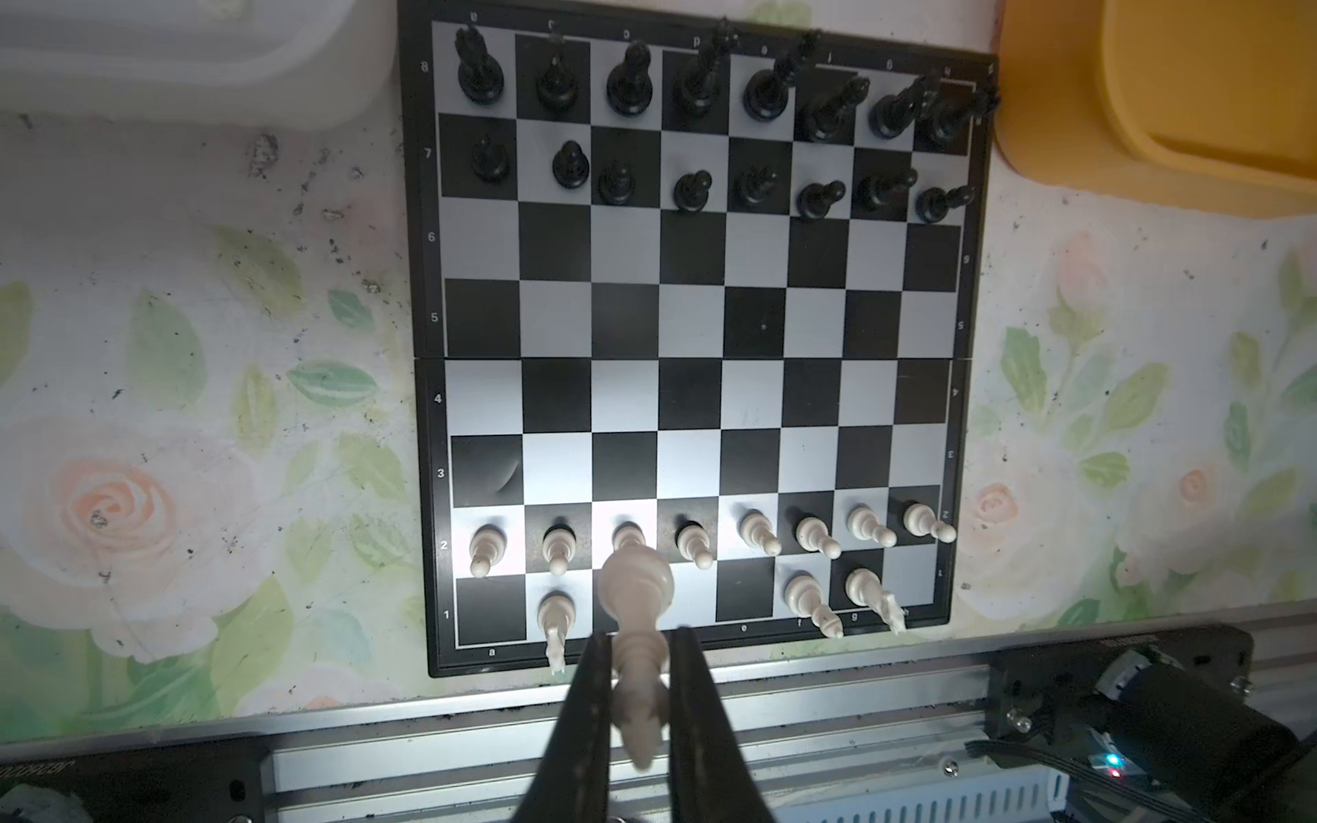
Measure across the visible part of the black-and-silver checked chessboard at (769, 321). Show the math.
Real size ≈ 27.8 cm
Edge pixels: (415, 338), (972, 312)
Apparent size = √((972 − 415)² + (338 − 312)²) = 558 px
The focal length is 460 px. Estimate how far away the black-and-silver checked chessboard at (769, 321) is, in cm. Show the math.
Distance = focal length × real size ÷ apparent size = 460 × 27.8 ÷ 558 = 22.9 cm
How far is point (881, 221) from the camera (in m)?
0.23
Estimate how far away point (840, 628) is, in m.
0.21
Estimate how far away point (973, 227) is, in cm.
24.0
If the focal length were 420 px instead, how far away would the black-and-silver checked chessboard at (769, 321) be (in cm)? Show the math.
Distance = focal length × real size ÷ apparent size = 420 × 27.8 ÷ 558 = 20.9 cm
